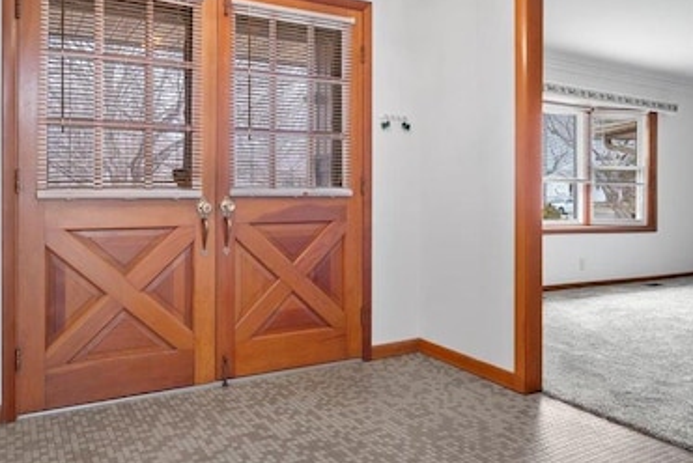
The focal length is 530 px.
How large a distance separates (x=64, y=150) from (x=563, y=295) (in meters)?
5.27

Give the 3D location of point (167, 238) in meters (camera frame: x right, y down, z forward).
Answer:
(-0.94, 0.03, 2.65)

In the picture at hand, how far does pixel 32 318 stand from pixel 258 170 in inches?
54.1

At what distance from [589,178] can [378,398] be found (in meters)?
5.12

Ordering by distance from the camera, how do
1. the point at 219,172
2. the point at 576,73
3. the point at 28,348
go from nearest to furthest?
the point at 28,348
the point at 219,172
the point at 576,73

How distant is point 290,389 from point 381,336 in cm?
82

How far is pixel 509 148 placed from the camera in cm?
305

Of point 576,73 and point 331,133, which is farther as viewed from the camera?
point 576,73

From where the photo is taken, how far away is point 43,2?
7.39ft

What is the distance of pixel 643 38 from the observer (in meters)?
5.66

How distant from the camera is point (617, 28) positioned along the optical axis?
5.32 m

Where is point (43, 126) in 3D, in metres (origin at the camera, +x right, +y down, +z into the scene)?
(-1.42, -0.49, 2.28)

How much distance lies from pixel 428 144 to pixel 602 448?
1910mm

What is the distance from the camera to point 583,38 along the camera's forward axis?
5.63m

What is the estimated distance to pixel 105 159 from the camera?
2.45m

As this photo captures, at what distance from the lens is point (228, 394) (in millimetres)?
2740

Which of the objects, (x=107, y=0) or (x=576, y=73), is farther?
(x=576, y=73)

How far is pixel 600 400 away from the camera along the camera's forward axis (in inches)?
116

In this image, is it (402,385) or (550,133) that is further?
(550,133)

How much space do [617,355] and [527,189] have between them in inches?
60.5

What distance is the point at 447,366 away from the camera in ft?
11.1

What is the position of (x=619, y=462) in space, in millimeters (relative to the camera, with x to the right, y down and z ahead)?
(1037, 894, 2309)

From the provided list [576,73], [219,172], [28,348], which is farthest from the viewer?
[576,73]
